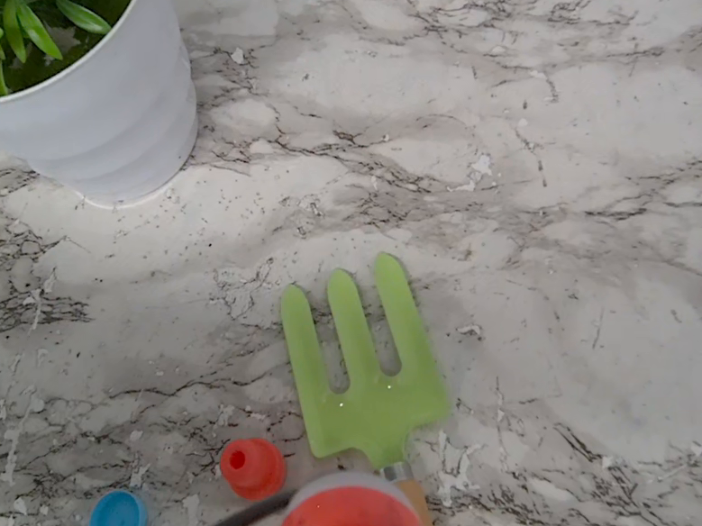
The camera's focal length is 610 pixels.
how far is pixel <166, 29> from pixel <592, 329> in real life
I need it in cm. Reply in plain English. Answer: The distance is about 25.1 cm.
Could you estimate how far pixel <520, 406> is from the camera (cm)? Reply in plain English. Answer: 28.8 cm, roughly.
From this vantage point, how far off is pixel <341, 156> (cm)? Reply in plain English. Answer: Looks like 35.8 cm.
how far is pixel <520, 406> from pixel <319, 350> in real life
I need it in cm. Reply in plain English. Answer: Estimated: 10.1 cm.
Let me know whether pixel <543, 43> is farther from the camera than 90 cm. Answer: No.
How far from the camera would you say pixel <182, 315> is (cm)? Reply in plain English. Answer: 33.2 cm, roughly.
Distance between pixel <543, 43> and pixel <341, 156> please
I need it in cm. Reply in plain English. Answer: approx 13.9 cm
